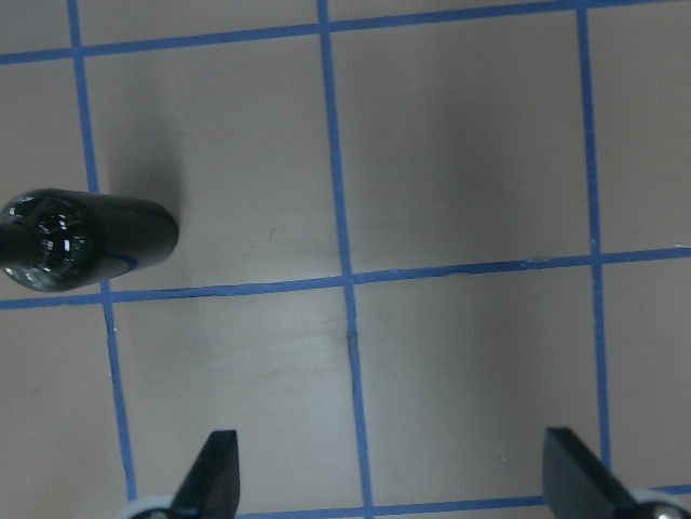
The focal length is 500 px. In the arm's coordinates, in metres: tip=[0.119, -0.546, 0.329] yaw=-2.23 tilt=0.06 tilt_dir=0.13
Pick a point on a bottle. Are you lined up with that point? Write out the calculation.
Bottle: pixel (66, 240)
Spot straight below the gripper: (376, 298)
Error right in the image ≈ -0.189 m
Error up in the image ≈ 0.063 m
Image right, in the arm's axes = (cos(yaw), sin(yaw)) = (cos(-2.23), sin(-2.23)) = (-0.612, -0.790)
Image up, in the arm's axes = (-sin(yaw), cos(yaw)) = (0.790, -0.612)
Move = error right × image right + error up × image up = -0.189 × (-0.612, -0.790) + 0.063 × (0.790, -0.612) = (0.165, 0.111) m
Target = tip + move = (0.119, -0.546) + (0.165, 0.111) = (0.284, -0.435) m
Length of the move = √(0.165² + 0.111²) = 0.199 m
Lined up (within 0.02 m)? 0.199 ≥ 0.02, so no
